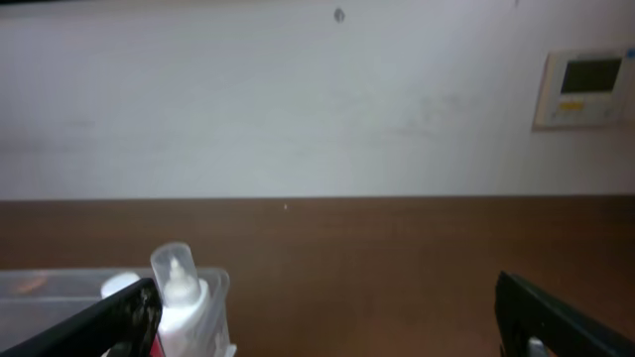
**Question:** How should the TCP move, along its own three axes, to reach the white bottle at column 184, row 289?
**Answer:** left by 10.6 cm, then down by 11.8 cm, then forward by 12.5 cm

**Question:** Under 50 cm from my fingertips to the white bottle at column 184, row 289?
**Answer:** yes

